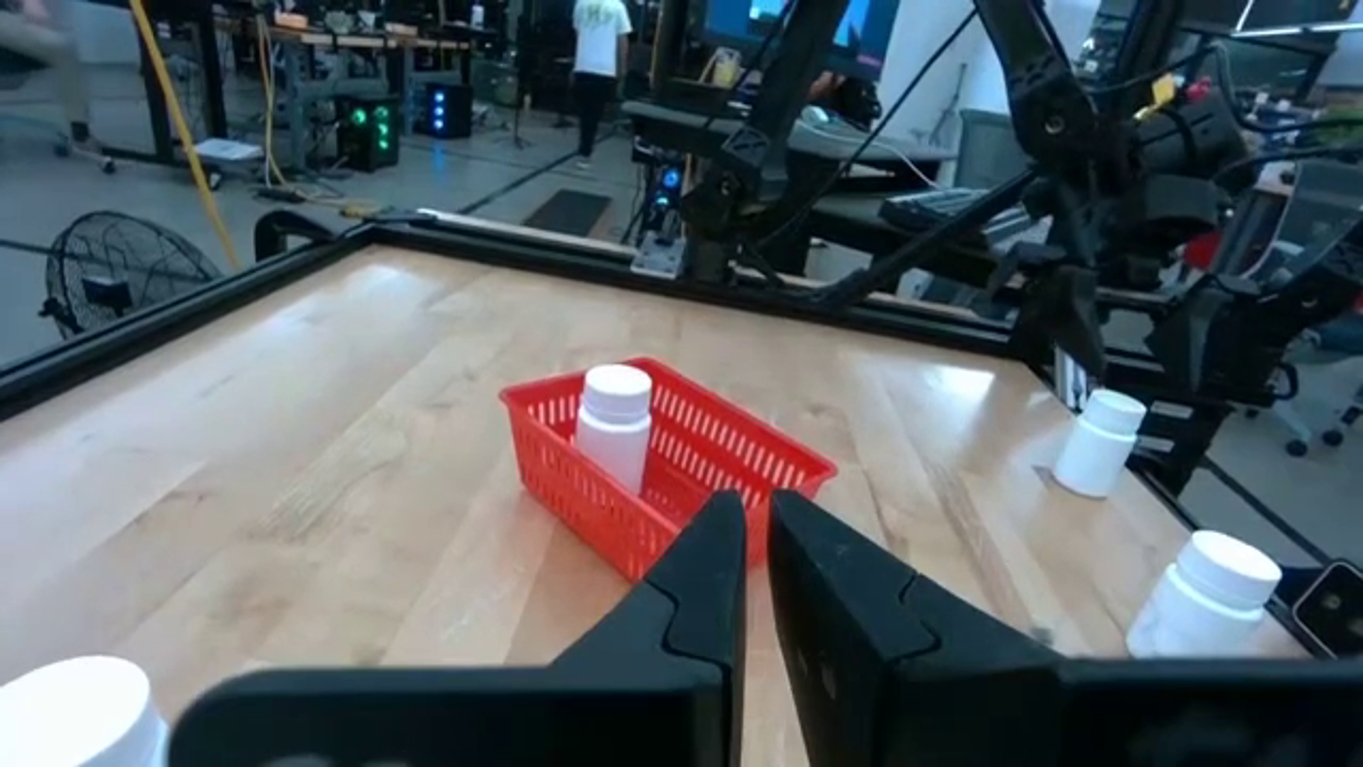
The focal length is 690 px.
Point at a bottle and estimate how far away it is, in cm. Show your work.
Location: (612, 416)
Edges: (578, 421), (648, 432)
Span in the image = √((648 - 578)² + (432 - 421)²) = 71 px
Actual span ≈ 3.7 cm
Depth = focal length × actual span / span in the image = 690 × 3.7 / 71 = 36.0 cm
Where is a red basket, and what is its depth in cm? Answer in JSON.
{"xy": [716, 450], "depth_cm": 41.2}
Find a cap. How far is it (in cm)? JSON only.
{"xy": [1227, 567], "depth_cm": 30.8}
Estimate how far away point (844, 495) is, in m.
0.442
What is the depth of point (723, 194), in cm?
70.0
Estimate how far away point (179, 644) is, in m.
0.263
